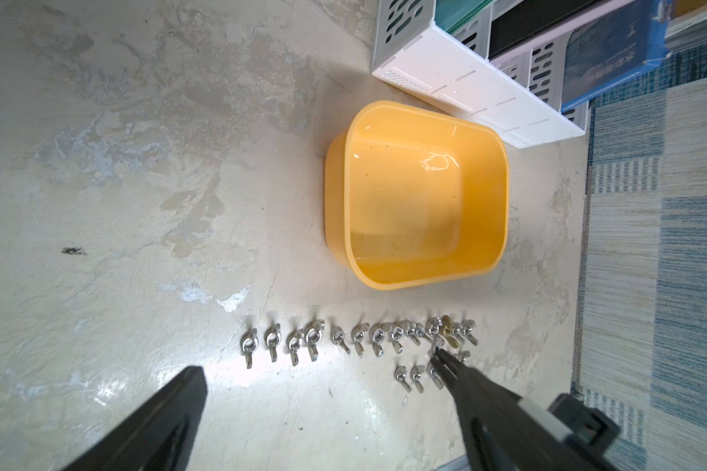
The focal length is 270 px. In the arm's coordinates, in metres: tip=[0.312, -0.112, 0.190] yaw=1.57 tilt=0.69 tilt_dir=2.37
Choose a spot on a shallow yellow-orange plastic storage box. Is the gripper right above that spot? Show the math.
Shallow yellow-orange plastic storage box: at (418, 166)
Going straight down, the gripper lands at: (239, 288)
Offset right in the image ≈ 0.221 m
Offset up in the image ≈ 0.129 m
Image right, in the arm's axes = (cos(yaw), sin(yaw)) = (cos(1.57), sin(1.57)) = (0.001, 1.000)
Image up, in the arm's axes = (-sin(yaw), cos(yaw)) = (-1.000, 0.001)
Move = offset right × image right + offset up × image up = 0.221 × (0.001, 1.000) + 0.129 × (-1.000, 0.001) = (-0.129, 0.221) m
New position = tip + move = (0.312, -0.112) + (-0.129, 0.221) = (0.183, 0.109) m
Length of the move = √((-0.129)² + 0.221²) = 0.256 m
Lined up (within 0.02 m)? 0.256 ≥ 0.02, so no
